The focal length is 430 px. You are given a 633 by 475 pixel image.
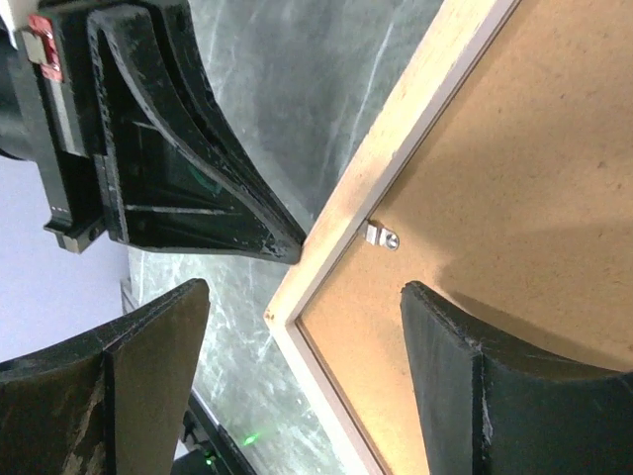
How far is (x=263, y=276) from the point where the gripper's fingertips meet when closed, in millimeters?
134

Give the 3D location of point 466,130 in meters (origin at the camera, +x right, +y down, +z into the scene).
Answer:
(0.048, -0.034, 0.137)

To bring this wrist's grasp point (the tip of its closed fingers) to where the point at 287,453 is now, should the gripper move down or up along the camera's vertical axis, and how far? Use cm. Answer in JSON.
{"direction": "down", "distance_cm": 13.4}

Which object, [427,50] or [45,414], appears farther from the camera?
[427,50]

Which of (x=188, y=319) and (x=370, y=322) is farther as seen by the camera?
(x=370, y=322)

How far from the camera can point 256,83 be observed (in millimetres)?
245

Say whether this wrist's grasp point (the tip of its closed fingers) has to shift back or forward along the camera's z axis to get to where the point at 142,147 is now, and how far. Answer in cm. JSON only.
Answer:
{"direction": "forward", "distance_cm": 2.4}

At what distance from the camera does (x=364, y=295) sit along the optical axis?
7.48 inches

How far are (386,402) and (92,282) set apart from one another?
0.481m

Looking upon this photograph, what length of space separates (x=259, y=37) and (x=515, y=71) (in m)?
0.156

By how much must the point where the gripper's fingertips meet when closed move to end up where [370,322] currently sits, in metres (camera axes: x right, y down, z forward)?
(0.028, 0.019, 0.041)

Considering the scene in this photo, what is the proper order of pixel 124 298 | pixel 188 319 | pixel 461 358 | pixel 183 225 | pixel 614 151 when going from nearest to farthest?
pixel 461 358 < pixel 614 151 < pixel 188 319 < pixel 183 225 < pixel 124 298

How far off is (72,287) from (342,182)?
1.606 ft

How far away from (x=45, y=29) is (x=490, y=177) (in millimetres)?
147

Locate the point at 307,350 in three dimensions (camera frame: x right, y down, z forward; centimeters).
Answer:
(-0.5, 6.0, 22.8)

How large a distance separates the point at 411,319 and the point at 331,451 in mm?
163

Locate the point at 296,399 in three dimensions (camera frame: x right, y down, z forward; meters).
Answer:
(-0.013, 0.104, 0.277)

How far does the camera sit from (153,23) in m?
0.160

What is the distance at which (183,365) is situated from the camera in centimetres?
12.3

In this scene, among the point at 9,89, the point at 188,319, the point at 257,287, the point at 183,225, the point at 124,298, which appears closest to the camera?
the point at 188,319

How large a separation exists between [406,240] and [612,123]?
0.077 meters

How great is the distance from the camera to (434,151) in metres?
0.147

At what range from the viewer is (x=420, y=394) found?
120 mm

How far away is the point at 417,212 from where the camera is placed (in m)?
0.158

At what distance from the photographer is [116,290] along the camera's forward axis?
579 millimetres

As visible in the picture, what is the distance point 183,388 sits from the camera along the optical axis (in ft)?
0.406
